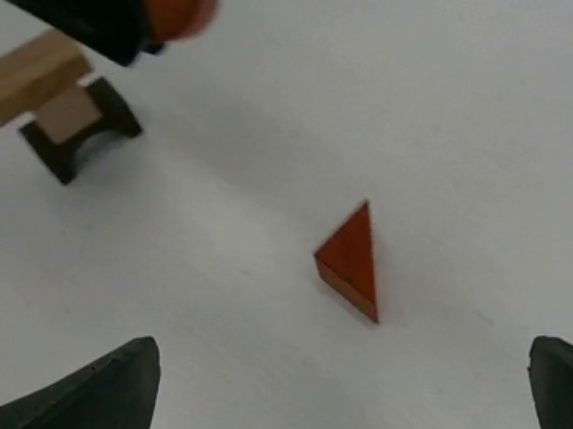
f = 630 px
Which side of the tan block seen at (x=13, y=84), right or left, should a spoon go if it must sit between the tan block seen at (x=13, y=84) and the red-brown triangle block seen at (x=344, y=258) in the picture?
right
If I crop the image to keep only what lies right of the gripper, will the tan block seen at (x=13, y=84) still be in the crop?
no
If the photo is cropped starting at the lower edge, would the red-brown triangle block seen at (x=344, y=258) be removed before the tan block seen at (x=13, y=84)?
yes
